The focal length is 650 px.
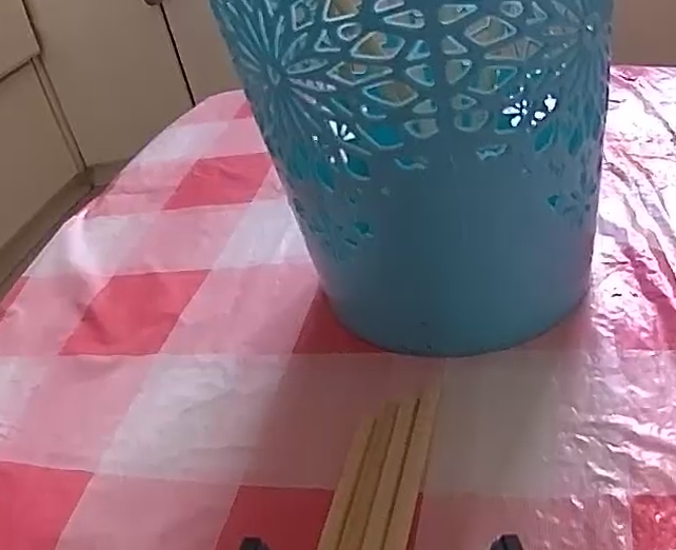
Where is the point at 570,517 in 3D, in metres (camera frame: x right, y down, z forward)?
(0.059, 0.060, 0.149)

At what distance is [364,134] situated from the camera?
0.536ft

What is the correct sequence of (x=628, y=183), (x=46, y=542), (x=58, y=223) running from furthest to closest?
(x=58, y=223) > (x=628, y=183) > (x=46, y=542)

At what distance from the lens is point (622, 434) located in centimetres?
16.7

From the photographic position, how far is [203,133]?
1.399ft

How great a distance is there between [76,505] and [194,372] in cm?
6.5

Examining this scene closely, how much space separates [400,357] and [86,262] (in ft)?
0.62

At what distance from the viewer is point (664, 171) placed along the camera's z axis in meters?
0.28

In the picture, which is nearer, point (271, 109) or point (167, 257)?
point (271, 109)

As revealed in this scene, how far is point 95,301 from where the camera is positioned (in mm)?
289

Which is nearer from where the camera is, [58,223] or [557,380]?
[557,380]

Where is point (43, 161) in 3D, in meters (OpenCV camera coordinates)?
(-0.699, -0.294, 1.428)

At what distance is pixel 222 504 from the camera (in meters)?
0.18

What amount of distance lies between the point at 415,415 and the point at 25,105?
4.789 feet

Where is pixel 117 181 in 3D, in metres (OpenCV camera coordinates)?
(-0.140, -0.063, 0.397)

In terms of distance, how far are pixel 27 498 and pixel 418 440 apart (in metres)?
0.14

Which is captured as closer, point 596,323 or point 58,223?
point 596,323

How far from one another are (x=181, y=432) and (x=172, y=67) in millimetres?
1267

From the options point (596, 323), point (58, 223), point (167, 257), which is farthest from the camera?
point (58, 223)

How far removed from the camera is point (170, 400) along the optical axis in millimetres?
222

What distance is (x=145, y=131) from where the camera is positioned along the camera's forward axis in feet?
4.76

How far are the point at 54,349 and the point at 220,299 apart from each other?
0.260 ft

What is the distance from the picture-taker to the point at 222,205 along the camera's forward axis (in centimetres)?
33.6
